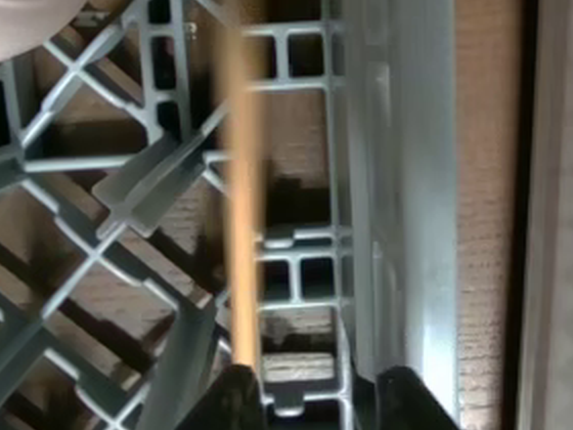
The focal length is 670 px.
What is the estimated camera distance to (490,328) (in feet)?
0.74

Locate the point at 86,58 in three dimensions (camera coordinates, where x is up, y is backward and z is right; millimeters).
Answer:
(44, -185, -56)

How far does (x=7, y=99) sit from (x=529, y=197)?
16.6 centimetres

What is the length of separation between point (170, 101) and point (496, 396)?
5.85 inches

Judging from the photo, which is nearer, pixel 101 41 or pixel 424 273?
pixel 424 273

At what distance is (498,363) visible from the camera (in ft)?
0.76

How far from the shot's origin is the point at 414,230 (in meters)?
0.12

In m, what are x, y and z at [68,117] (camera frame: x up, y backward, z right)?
(0.029, -0.200, -0.065)

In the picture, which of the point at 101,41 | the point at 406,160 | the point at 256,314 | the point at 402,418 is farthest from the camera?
the point at 256,314

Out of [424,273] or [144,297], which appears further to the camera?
[144,297]

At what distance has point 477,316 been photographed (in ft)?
0.74

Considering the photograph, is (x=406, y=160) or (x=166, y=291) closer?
(x=406, y=160)

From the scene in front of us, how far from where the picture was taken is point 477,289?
0.22 metres

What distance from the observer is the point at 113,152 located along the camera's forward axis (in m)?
0.20

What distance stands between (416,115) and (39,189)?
12.8cm

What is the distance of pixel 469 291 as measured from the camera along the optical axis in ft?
0.74

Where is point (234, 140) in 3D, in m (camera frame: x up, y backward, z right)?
(0.022, -0.192, -0.015)

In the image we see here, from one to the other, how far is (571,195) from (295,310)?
9.8 cm

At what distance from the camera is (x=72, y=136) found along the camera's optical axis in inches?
7.90

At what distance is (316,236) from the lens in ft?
0.67

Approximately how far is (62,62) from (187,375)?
97 millimetres

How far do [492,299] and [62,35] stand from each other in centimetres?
16.0

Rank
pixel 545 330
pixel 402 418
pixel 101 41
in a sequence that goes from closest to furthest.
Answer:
pixel 402 418
pixel 101 41
pixel 545 330
